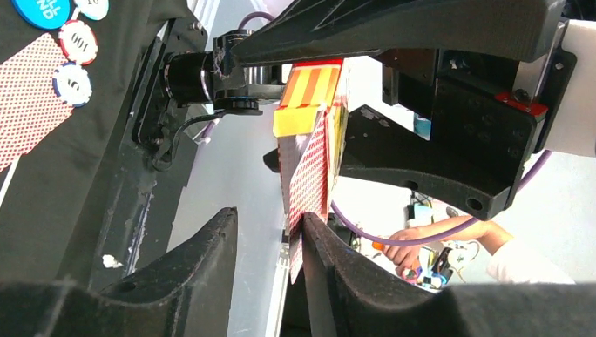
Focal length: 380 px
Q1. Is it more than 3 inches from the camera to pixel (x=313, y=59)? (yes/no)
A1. Yes.

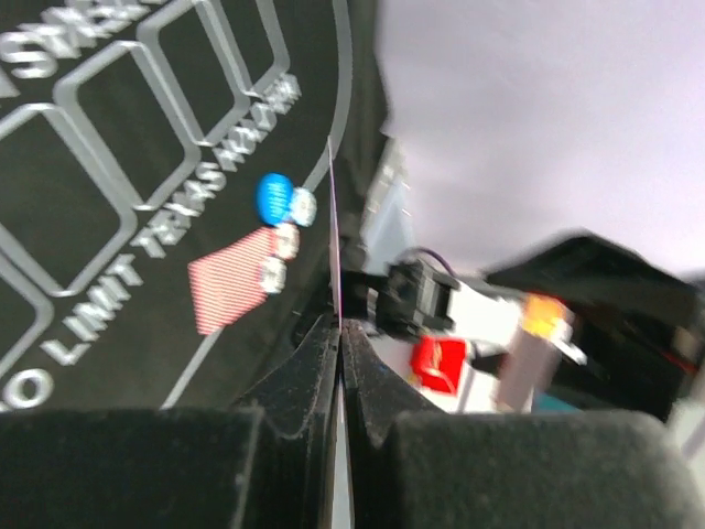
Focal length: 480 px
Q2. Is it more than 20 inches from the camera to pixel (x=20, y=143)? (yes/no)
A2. No.

